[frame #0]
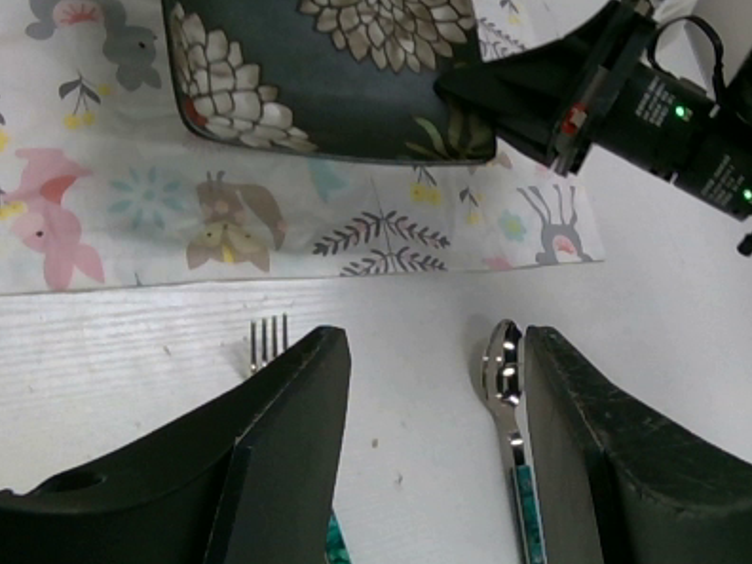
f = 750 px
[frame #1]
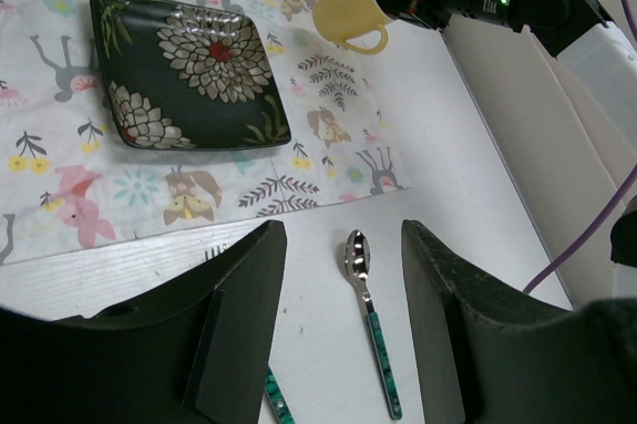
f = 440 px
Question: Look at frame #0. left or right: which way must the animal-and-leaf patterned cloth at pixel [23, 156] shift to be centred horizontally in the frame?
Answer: right

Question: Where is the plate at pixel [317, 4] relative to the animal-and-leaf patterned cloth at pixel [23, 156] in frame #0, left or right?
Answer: right

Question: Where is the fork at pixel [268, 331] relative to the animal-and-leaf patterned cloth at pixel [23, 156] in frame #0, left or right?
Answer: right

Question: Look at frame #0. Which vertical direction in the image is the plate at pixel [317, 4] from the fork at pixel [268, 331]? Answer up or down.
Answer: up

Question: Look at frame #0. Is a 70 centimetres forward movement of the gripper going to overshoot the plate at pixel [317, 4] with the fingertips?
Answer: yes

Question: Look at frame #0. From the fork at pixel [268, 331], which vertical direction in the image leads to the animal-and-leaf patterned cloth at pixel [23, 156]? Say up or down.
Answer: up

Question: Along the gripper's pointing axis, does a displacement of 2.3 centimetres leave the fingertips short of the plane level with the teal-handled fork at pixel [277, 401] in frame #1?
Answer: no

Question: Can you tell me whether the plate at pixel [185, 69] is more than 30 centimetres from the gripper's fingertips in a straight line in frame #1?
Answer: yes

